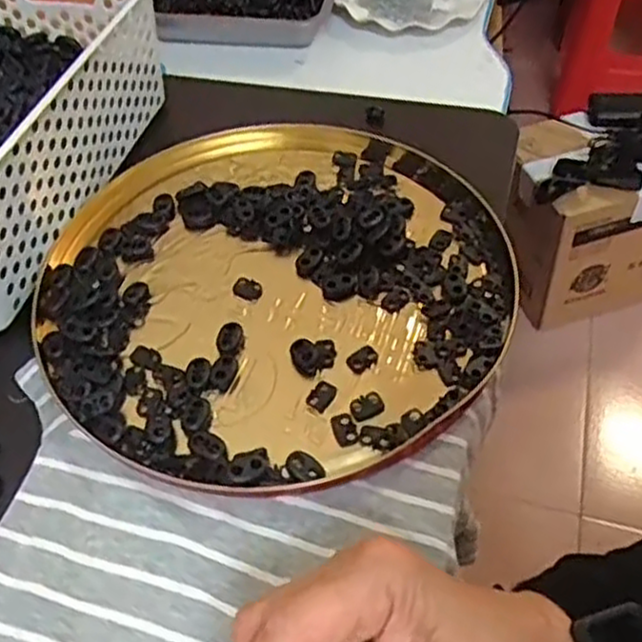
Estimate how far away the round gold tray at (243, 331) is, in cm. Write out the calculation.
Endpoints: (30, 310), (517, 310)
Actual size ~ 31.1 cm
Size in pixels = 517 - 30 = 487 px
Focal length ~ 740 px
Distance = focal length * actual size / size in pixels = 740 * 31.1 / 487 = 47.3 cm
